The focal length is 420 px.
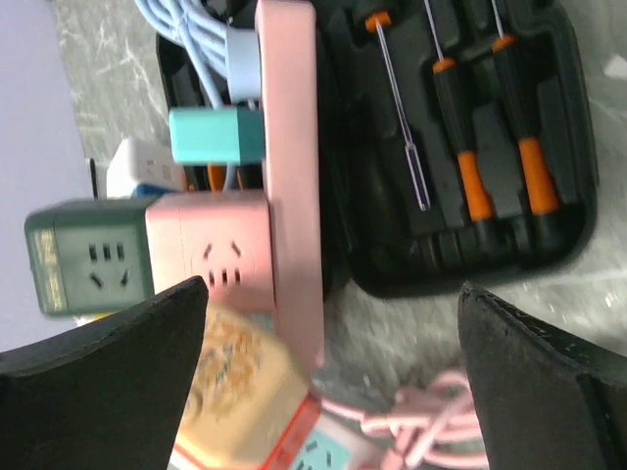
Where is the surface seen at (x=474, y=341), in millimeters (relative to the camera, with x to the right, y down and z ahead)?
(49, 32, 124)

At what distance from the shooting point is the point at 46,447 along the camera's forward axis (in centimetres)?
7.3

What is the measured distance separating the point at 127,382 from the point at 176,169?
33.2 cm

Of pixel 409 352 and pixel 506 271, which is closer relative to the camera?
pixel 506 271

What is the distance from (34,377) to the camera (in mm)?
70

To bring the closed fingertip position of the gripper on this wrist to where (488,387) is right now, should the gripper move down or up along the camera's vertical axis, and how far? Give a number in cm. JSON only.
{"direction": "down", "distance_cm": 2.4}

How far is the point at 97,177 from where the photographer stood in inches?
23.70

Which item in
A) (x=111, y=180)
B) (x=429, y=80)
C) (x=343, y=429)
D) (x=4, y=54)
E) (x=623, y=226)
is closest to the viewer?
(x=623, y=226)

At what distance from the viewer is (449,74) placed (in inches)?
7.80

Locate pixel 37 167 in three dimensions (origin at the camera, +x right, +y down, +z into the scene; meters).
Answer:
(-0.360, -0.088, 0.583)

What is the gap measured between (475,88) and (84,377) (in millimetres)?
193

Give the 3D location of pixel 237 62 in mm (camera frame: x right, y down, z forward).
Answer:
(-37, -84, 210)

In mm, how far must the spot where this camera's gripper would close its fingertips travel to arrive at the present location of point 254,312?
92

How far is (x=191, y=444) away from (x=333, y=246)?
137 millimetres

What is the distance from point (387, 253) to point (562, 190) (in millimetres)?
113

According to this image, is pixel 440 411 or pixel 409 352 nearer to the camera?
pixel 440 411

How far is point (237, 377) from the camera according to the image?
0.181 metres

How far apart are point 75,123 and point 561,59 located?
0.635m

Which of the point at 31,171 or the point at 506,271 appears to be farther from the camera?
the point at 31,171

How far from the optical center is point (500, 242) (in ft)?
0.645

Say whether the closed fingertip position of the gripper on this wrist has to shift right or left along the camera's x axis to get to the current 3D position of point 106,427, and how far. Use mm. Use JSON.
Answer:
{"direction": "left", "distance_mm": 49}

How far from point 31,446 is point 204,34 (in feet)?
0.841

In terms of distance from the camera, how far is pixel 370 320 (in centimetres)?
29.5

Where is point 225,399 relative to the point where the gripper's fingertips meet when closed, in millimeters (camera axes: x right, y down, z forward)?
(-43, 50, 29)

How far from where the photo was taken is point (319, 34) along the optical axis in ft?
0.843

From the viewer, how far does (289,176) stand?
22.1 centimetres

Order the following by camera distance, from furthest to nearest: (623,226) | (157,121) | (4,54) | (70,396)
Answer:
(4,54) → (157,121) → (623,226) → (70,396)
